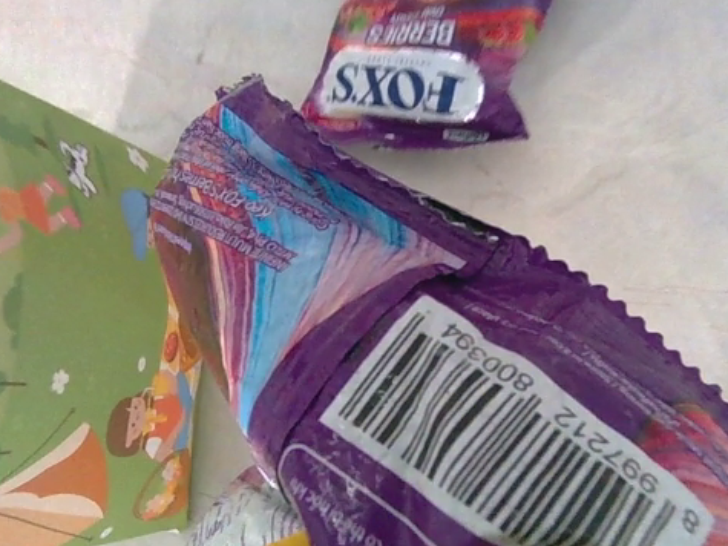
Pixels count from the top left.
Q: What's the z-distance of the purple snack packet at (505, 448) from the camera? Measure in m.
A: 0.058 m
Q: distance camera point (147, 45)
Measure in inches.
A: 16.9 in
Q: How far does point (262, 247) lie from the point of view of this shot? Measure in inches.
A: 3.0 in
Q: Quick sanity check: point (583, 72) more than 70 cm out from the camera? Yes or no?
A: no
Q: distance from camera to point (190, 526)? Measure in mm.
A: 344 mm
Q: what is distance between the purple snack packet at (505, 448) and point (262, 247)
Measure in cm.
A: 3.8 cm
